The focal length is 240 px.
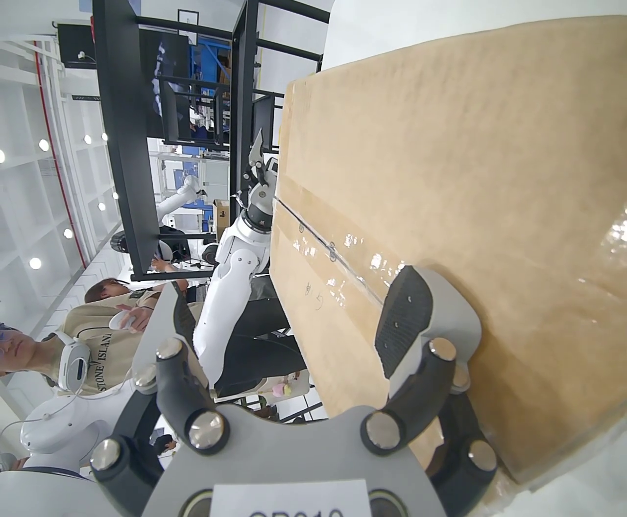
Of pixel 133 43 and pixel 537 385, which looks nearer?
pixel 537 385

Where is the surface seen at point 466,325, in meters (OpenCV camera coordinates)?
(0.057, 0.022, 0.080)

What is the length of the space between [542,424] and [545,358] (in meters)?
0.022

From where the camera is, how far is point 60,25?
7.028 ft

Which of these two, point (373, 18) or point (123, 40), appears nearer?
point (373, 18)

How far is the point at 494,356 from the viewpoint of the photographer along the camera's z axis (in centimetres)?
8.1

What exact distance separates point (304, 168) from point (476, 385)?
0.689ft

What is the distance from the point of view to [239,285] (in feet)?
1.576

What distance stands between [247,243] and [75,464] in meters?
0.475

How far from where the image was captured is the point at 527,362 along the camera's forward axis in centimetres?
7.2

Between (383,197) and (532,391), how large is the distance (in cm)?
11.2

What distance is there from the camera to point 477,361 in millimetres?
87

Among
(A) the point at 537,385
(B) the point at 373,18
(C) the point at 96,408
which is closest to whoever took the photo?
(A) the point at 537,385

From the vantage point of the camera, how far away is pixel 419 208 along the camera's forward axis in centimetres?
12.3

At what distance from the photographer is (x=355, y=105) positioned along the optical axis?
15.7 cm

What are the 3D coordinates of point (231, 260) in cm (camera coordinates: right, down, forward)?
(-13.2, -0.2, 45.6)

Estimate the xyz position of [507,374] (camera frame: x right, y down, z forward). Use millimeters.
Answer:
(71, 38, 77)

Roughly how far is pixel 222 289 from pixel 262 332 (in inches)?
20.18

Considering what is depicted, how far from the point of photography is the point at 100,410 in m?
0.453

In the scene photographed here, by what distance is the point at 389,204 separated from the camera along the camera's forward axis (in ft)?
0.463

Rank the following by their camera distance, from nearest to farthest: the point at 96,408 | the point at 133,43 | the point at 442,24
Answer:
the point at 442,24, the point at 96,408, the point at 133,43

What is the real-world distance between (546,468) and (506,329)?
1.76 inches

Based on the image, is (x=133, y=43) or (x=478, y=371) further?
(x=133, y=43)
